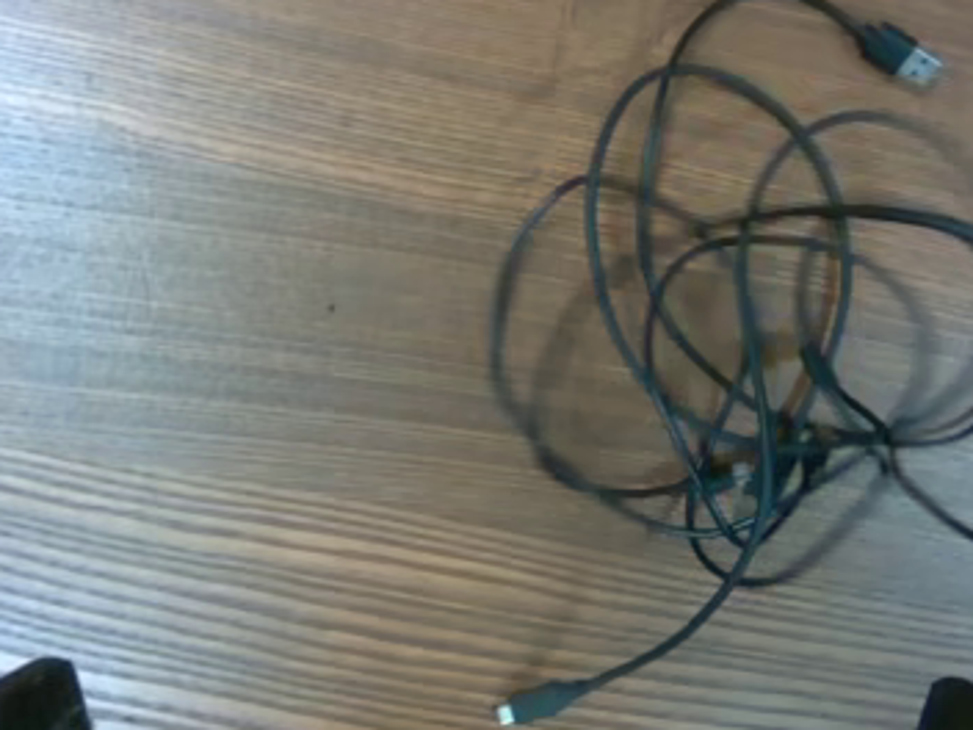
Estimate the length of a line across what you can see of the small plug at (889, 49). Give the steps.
Actual span ≈ 3.7 cm
Edge pixels: (860, 35), (937, 73)
Span in pixels = √((937 - 860)² + (73 - 35)²) = 86 px
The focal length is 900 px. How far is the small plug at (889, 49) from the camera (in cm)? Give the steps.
Distance from the camera = focal length · actual span / span in pixels = 900 · 3.7 / 86 = 38.7 cm
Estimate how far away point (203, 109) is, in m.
0.338
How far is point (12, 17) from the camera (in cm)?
32.6
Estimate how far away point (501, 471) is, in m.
0.367
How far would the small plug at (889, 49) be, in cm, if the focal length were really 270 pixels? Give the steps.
Distance from the camera = focal length · actual span / span in pixels = 270 · 3.7 / 86 = 11.6 cm
